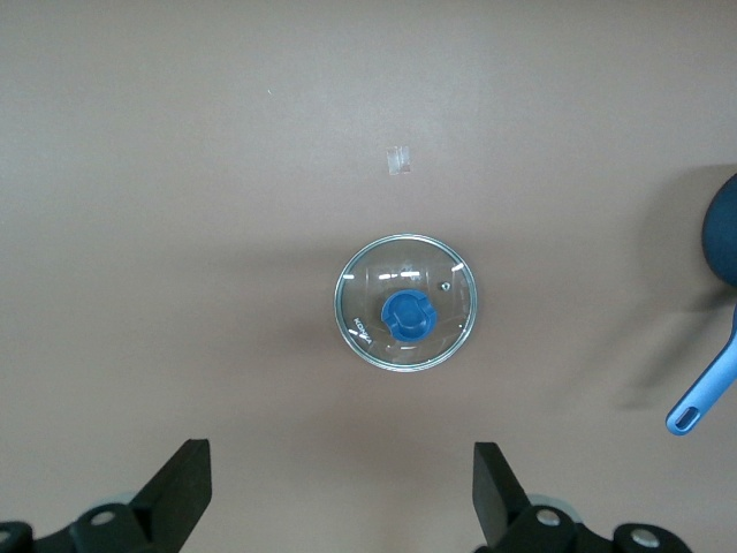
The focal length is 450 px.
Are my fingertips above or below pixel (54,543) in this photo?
Above.
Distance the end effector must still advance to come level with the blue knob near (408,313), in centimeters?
~33.0 cm.
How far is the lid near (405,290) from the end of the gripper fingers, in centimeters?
~33.7 cm.
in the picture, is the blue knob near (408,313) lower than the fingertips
No.
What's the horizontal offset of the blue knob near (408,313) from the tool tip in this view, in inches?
1.9 in right.
